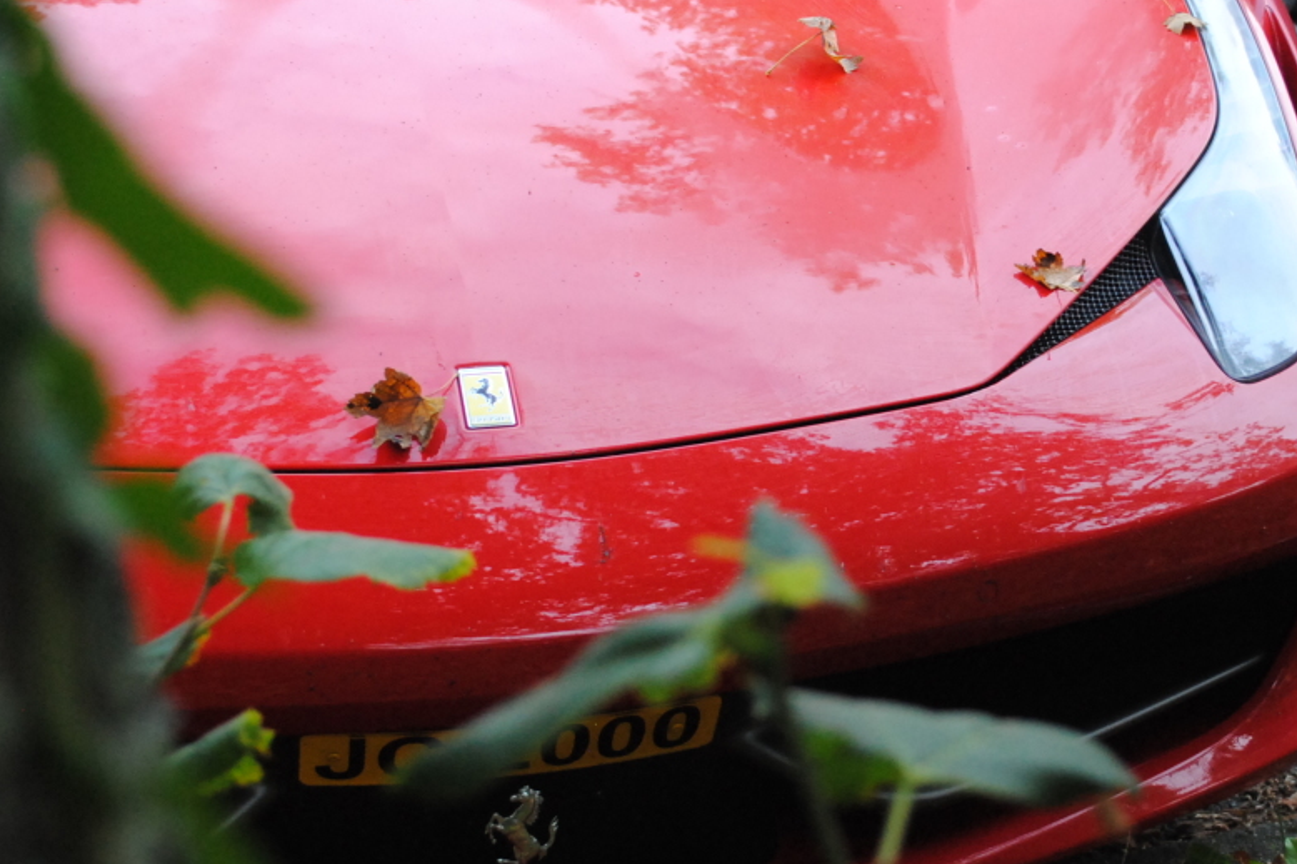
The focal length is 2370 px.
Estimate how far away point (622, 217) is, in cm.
277.7
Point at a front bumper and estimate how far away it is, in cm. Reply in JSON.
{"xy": [954, 587], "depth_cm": 249.1}
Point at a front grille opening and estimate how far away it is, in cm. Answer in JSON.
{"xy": [747, 784], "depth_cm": 255.0}
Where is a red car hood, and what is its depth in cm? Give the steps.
Pixel: (609, 150)
Endpoints: (54, 227), (1206, 107)
Size in pixels = √((1206 − 54)² + (227 − 107)²) = 1158 px
Physical size ≈ 142.4 cm
Distance = focal length × physical size ÷ size in pixels = 2370 × 142.4 ÷ 1158 = 291.4 cm
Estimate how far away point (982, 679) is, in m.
2.62
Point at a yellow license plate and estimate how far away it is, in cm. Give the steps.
Pixel: (547, 758)
Endpoints: (299, 768), (717, 724)
Size in pixels = √((717 − 299)² + (768 − 724)²) = 420 px
Physical size ≈ 43.1 cm
Distance = focal length × physical size ÷ size in pixels = 2370 × 43.1 ÷ 420 = 243.2 cm
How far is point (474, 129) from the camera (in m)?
2.88
